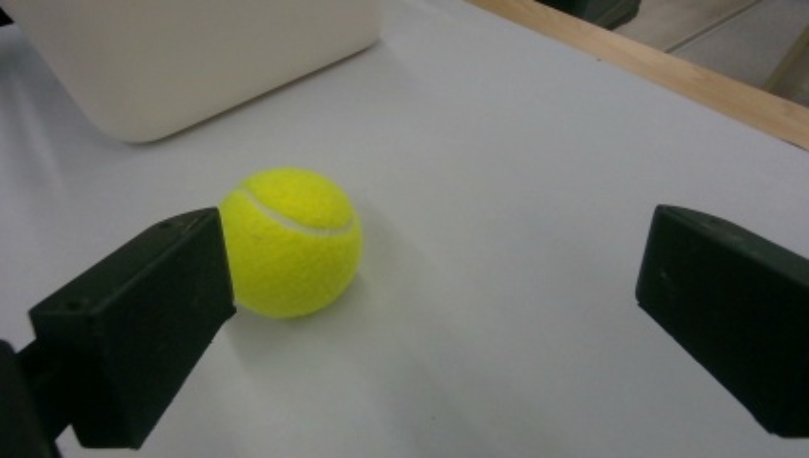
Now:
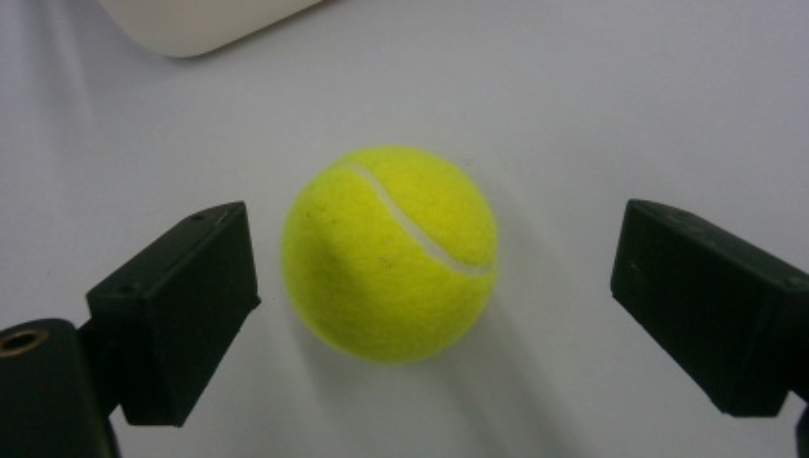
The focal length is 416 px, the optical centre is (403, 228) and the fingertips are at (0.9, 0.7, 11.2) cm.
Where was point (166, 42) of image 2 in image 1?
[128, 131]
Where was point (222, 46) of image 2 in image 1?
[174, 133]
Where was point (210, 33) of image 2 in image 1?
[165, 122]
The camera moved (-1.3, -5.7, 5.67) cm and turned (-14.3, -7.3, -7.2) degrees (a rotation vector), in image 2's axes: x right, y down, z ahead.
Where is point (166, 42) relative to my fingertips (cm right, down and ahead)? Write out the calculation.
In image 1: (128, 131)
Lens distortion: small
Corrected for the turn = (128, 131) rotated by (14.3, 7.3, 7.2) degrees = (196, -9)
Parallax in y = -9 - 42 = -51 px
Pixels from centre = -9 - 228 = -237 px
Depth = (focal length · move down - pixels from centre · move ahead) / parallax = (416 · (-5.7) - (-237) · 5.67) / (-51) = (-2371.2 - (-1343.79)) / (-51) = -1027.41 / (-51) = 20.1 cm
Right of the camera = (x - centre x) · depth / focal length = (166 - 403) · 20.1 / 416 = -11.5 cm
Down from the camera = (y - centre y) · depth / focal length = (42 - 228) · 20.1 / 416 = -9.0 cm
Offset = (right, down, depth) - fingertips = (-11.5, -9.0, 20.1) - (0.9, 0.7, 11.2) = (-12.4, -9.7, 8.9) cm
Is that point where the fingertips would close? no
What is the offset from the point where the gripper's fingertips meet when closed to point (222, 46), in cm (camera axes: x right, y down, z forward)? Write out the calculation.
In image 1: (174, 133)
Lens distortion: small
Corrected for the turn = (174, 133) rotated by (14.3, 7.3, 7.2) degrees = (241, -3)
Parallax in y = -3 - 46 = -49 px
Pixels from centre = -3 - 228 = -231 px
Depth = (focal length · move down - pixels from centre · move ahead) / parallax = (416 · (-5.7) - (-231) · 5.67) / (-49) = (-2371.2 - (-1309.77)) / (-49) = -1061.43 / (-49) = 21.7 cm
Right of the camera = (x - centre x) · depth / focal length = (222 - 403) · 21.7 / 416 = -9.4 cm
Down from the camera = (y - centre y) · depth / focal length = (46 - 228) · 21.7 / 416 = -9.5 cm
Offset = (right, down, depth) - fingertips = (-9.4, -9.5, 21.7) - (0.9, 0.7, 11.2) = (-10.3, -10.2, 10.5) cm
Is that point where the fingertips would close? no
